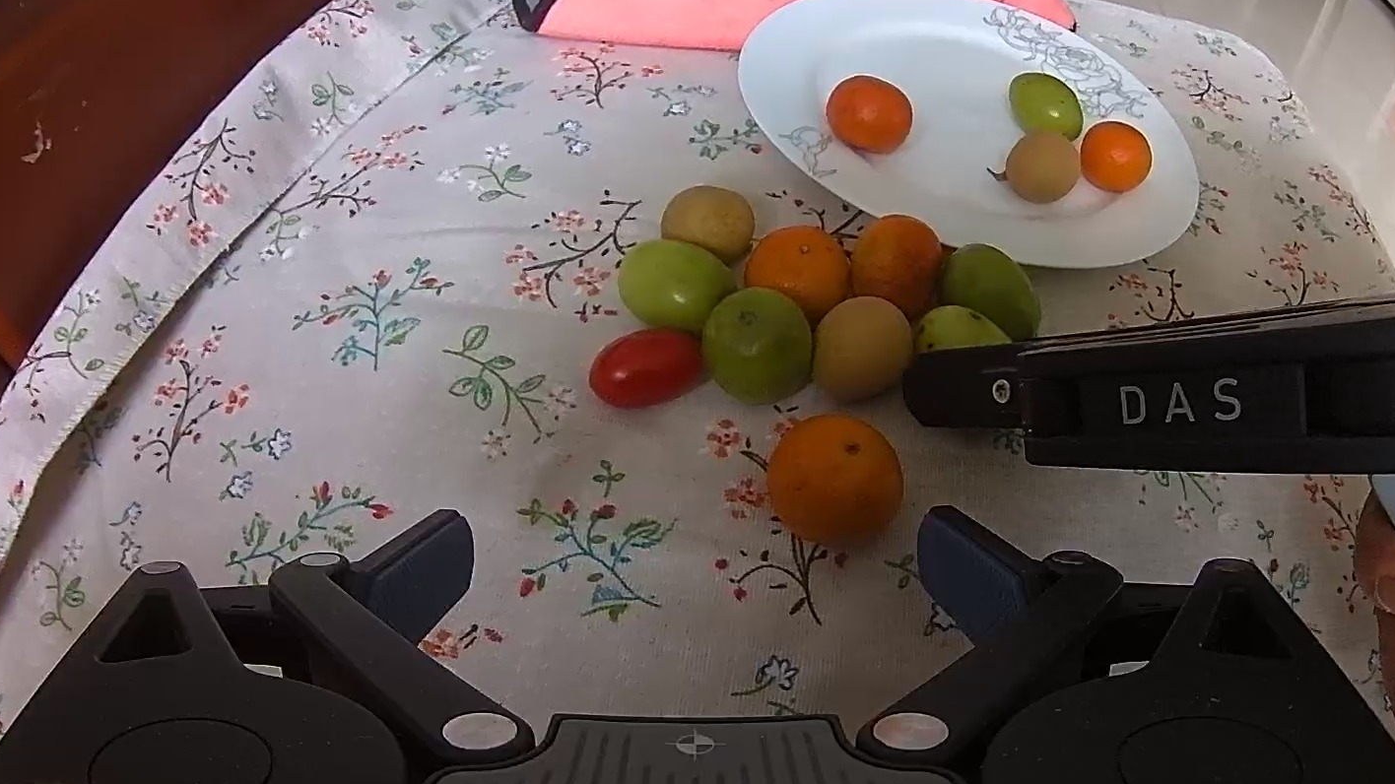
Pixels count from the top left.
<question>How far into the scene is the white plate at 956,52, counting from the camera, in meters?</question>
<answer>approximately 0.323 m</answer>
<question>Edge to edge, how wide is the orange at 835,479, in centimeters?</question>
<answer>approximately 3.3 cm</answer>
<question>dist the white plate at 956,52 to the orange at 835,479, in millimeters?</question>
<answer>approximately 251 mm</answer>
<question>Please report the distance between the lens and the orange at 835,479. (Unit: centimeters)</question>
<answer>approximately 16.6 cm</answer>
